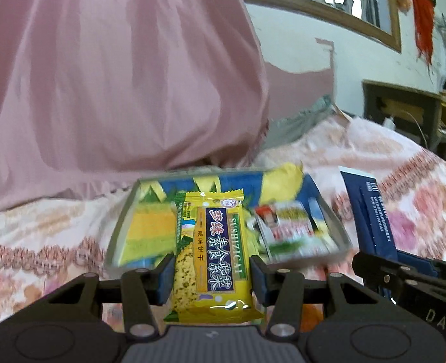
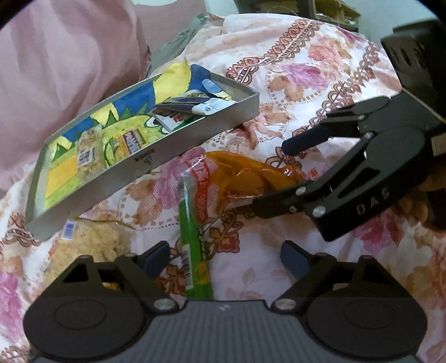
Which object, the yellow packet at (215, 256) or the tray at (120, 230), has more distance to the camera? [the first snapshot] the tray
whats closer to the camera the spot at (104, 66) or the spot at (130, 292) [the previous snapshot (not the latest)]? the spot at (130, 292)
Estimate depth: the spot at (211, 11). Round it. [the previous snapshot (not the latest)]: approximately 49 cm
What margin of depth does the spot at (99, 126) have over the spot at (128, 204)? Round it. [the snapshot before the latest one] approximately 11 cm
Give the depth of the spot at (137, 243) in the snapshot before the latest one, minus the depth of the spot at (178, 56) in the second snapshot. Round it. -15 cm
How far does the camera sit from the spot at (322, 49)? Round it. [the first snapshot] approximately 77 cm
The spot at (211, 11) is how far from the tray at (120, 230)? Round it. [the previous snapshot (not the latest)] approximately 54 cm
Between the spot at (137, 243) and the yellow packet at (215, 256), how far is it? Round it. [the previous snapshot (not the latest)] approximately 26 cm
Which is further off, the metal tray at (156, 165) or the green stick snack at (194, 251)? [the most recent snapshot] the metal tray
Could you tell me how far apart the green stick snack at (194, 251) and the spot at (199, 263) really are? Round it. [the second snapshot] approximately 1 cm
